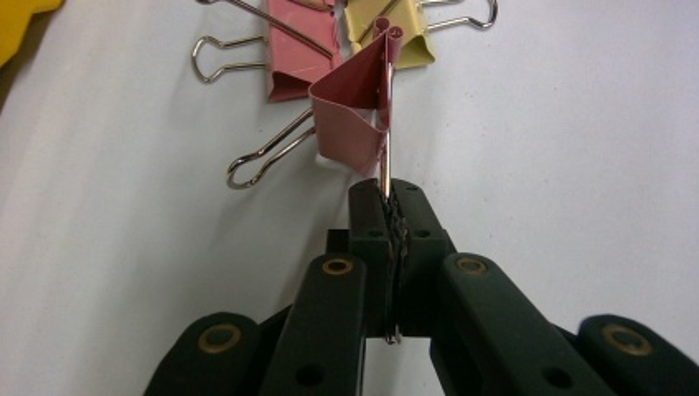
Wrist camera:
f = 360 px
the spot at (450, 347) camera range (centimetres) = 7.3
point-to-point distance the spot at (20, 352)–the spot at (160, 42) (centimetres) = 11.7
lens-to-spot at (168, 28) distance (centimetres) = 13.4
